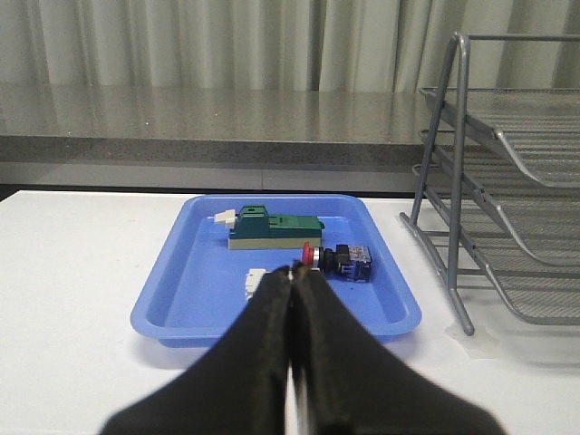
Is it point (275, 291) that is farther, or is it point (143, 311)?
point (143, 311)

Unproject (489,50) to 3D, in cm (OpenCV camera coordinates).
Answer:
(54.5, -40.3, 122.6)

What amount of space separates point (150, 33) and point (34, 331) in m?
0.99

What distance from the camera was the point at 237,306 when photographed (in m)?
0.46

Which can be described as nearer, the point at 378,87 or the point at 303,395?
the point at 303,395

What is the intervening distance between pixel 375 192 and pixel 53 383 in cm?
54.3

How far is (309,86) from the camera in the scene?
1.27 meters

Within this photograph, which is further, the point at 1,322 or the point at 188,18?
the point at 188,18

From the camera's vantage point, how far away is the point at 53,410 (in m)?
0.34

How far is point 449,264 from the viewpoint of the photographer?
1.547 feet

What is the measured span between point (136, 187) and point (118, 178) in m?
0.03

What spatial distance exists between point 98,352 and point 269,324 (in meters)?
0.37

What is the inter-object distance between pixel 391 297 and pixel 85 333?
296mm

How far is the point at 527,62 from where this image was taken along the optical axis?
4.151 feet

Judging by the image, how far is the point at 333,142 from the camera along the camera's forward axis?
72.6 centimetres

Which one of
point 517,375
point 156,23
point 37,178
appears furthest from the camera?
point 156,23

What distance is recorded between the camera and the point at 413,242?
60.5 cm

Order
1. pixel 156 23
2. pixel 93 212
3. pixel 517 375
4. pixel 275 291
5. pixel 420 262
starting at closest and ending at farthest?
pixel 275 291
pixel 517 375
pixel 420 262
pixel 93 212
pixel 156 23

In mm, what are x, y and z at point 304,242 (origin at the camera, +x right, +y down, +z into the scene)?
(18, 58, 572)

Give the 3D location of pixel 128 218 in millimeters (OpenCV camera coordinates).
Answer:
(-239, 31, 657)

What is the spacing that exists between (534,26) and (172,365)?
1.30m

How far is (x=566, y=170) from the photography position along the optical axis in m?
0.39

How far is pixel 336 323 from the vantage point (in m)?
0.09
